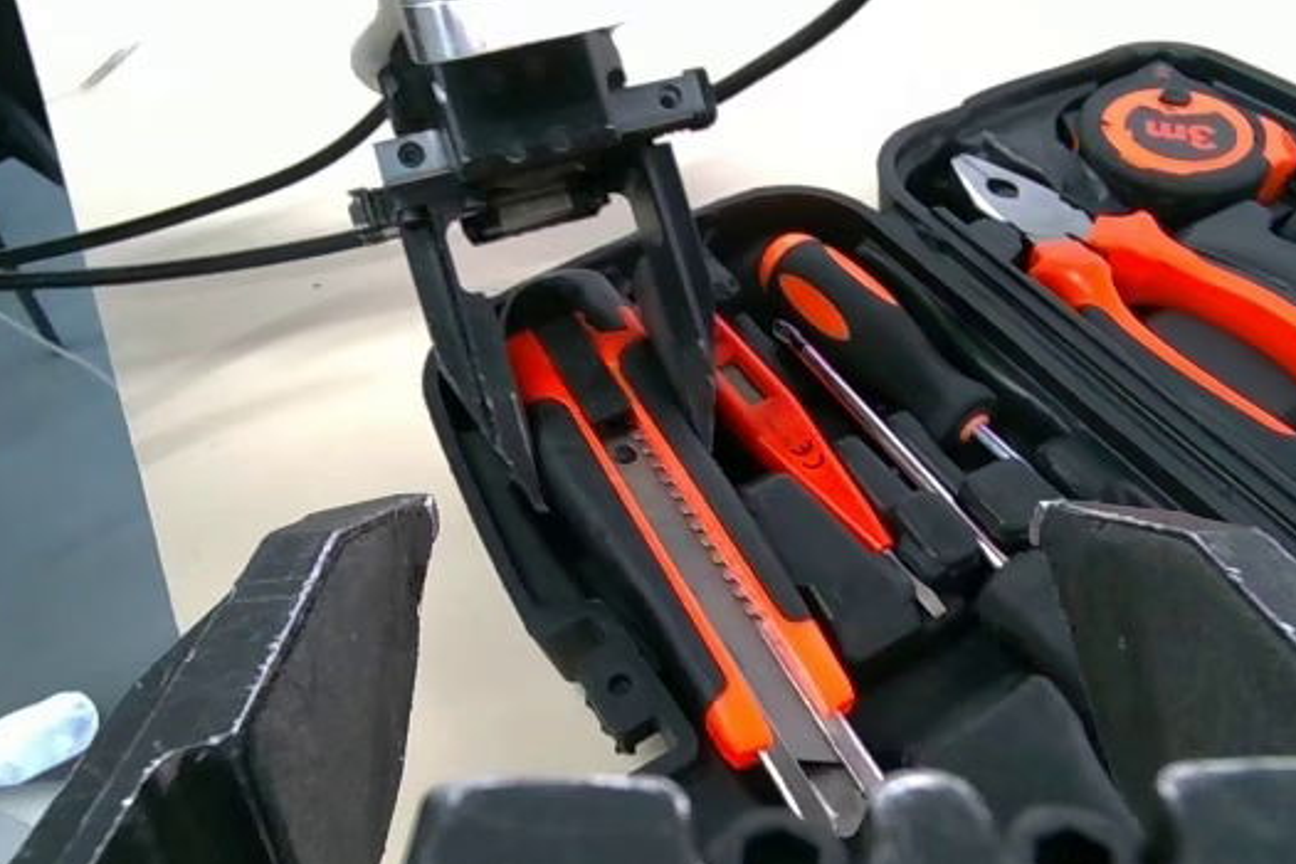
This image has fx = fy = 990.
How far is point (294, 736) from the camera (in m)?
0.064
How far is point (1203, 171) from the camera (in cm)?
29.2
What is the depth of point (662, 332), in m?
0.242
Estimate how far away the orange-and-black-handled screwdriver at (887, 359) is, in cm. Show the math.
True size ≈ 2.1 cm
Edge pixels: (861, 386), (919, 328)
Size in pixels = √((919 - 861)² + (386 - 328)²) = 82 px
Distance = focal length × true size / size in pixels = 990 × 2.1 / 82 = 25.4 cm
